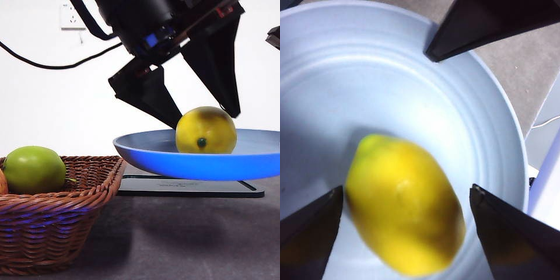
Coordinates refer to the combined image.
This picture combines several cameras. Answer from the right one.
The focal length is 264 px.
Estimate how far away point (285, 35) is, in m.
0.17
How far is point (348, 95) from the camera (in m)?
0.21
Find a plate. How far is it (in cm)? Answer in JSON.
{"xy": [287, 87], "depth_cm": 19.5}
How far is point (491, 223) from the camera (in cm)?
10.7
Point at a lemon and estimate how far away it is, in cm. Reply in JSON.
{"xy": [403, 213], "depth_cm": 12.4}
